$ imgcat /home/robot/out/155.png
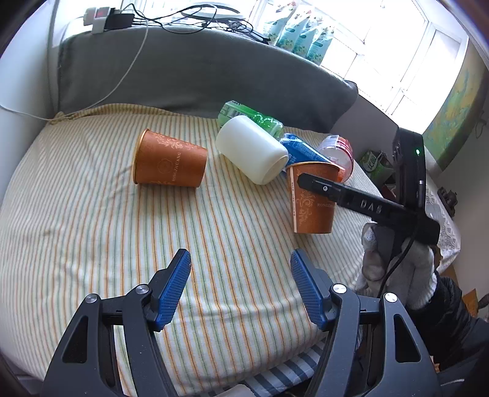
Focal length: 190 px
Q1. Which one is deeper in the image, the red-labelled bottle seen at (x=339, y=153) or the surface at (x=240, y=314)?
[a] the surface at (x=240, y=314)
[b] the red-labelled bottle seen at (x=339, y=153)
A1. [b]

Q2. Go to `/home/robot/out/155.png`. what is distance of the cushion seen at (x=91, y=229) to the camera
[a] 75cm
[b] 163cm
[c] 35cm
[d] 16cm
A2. [d]

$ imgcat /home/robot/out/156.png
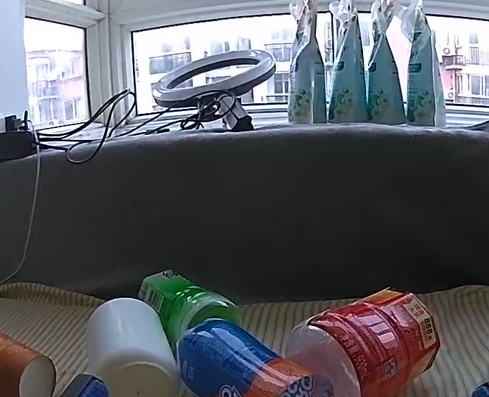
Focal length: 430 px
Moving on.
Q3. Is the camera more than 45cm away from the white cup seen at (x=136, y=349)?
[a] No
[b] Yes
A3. [a]

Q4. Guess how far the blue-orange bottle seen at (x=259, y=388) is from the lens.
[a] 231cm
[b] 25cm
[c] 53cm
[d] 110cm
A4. [b]

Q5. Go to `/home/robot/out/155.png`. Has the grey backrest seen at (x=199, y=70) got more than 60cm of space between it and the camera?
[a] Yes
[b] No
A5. [b]

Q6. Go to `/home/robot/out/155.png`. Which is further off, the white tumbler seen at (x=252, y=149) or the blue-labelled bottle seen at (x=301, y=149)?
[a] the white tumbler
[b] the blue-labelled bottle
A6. [b]

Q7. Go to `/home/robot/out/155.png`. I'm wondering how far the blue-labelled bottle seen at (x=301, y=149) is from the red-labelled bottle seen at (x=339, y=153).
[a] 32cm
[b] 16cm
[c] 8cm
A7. [c]

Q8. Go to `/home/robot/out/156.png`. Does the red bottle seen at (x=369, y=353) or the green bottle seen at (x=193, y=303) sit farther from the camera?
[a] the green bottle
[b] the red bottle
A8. [a]

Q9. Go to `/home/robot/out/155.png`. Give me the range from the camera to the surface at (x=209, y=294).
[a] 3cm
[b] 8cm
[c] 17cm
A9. [c]

